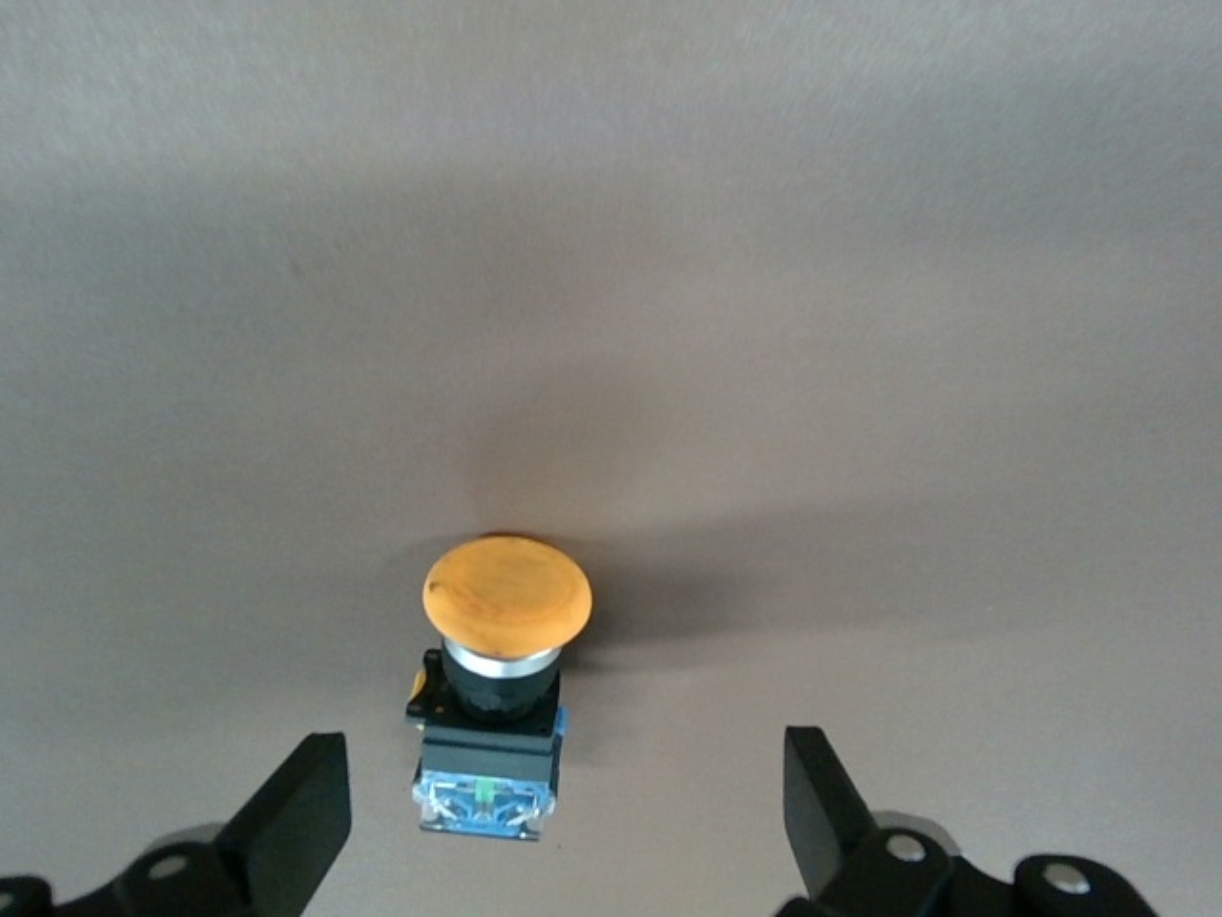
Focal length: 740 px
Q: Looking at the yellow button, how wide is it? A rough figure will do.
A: Roughly 38mm.
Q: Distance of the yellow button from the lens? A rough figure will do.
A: Roughly 169mm.
